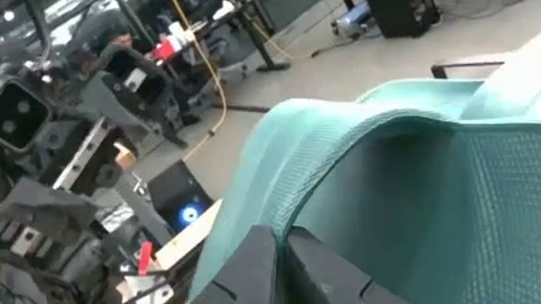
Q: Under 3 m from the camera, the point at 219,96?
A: No
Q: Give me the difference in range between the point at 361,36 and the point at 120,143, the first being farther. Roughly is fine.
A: 3.7 m
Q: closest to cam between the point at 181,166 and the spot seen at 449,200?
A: The spot seen at 449,200
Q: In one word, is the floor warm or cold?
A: Can't tell; a photo doesn't show temperature.
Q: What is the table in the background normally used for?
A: Holding things or working at
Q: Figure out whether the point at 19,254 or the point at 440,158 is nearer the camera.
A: The point at 440,158
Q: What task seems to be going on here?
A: The gripper seems to be grasping the edge of a teal textured object.
